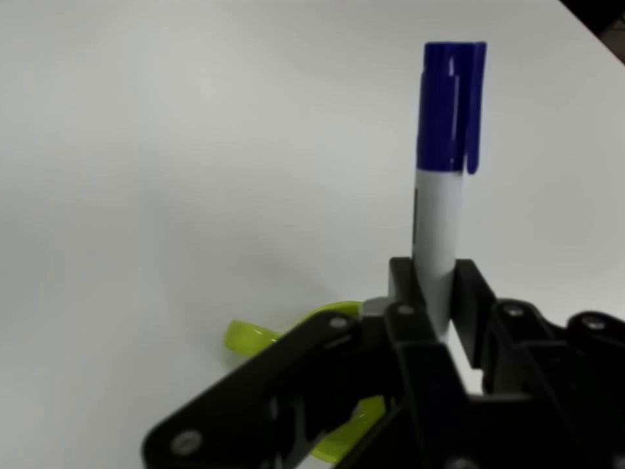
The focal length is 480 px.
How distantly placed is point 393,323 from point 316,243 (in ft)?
0.815

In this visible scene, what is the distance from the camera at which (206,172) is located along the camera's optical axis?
0.379 metres

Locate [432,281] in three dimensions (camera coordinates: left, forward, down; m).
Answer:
(-0.039, 0.154, 0.016)

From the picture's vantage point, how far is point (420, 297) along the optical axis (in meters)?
0.138

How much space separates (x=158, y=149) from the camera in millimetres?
382

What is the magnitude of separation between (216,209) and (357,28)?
0.193m

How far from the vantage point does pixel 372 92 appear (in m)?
0.392

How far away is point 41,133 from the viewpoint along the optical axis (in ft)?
1.260

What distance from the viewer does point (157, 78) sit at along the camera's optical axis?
0.393 metres

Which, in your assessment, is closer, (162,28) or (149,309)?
(149,309)

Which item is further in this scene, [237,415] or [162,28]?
[162,28]

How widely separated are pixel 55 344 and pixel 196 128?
0.189 m

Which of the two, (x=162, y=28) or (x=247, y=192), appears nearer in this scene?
(x=247, y=192)

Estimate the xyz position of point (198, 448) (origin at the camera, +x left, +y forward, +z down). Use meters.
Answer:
(0.019, 0.083, 0.037)

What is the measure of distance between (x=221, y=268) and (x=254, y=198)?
2.34 inches

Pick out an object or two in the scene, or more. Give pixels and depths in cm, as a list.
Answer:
- mug [249, 337]: 27.8 cm

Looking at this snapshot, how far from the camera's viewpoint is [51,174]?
1.241 feet

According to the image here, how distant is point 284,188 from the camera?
0.377 m
